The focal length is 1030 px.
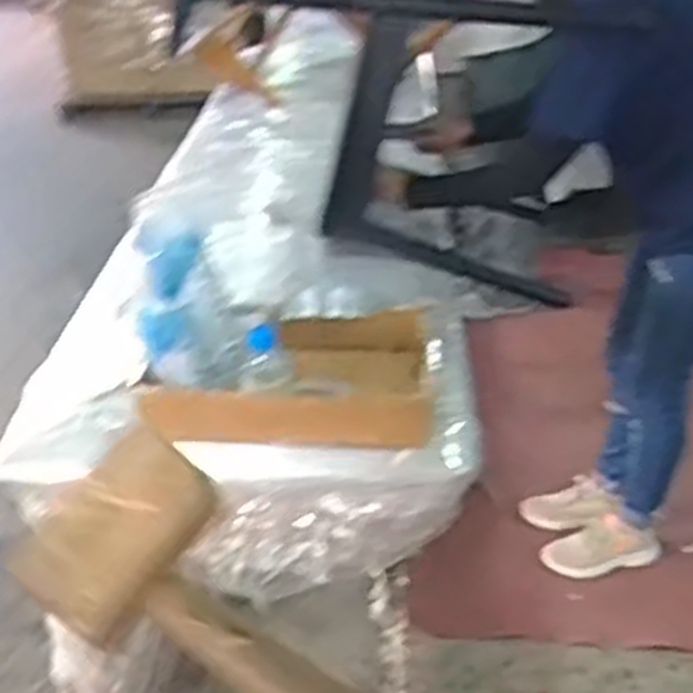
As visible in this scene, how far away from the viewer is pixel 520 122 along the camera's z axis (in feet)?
5.80

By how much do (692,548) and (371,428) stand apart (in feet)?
3.89

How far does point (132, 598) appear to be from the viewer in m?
0.43

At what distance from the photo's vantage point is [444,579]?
2.07 meters

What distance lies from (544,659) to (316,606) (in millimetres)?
442

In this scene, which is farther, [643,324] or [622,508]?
[622,508]

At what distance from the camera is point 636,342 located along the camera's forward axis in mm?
1968

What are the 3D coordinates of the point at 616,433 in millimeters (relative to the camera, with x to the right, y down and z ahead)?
(555, 182, 2142)

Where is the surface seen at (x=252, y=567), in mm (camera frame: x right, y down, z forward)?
(-121, 283, 1297)

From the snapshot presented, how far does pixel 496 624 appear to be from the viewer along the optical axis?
2.07 metres

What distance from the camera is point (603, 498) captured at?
218.2cm

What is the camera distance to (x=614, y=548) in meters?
2.12

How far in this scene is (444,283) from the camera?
5.907 ft

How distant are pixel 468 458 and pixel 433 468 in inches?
1.73

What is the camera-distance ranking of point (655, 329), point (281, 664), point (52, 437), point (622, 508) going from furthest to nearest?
point (622, 508) > point (655, 329) > point (52, 437) > point (281, 664)

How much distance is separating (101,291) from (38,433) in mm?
243

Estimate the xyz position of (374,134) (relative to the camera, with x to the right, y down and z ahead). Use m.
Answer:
(0.045, -0.355, 1.746)

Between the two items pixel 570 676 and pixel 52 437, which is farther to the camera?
pixel 570 676

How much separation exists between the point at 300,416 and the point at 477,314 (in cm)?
175.2

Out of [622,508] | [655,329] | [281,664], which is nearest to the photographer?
[281,664]

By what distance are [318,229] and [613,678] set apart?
984mm

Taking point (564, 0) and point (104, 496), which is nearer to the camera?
point (104, 496)

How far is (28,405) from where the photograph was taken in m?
1.44
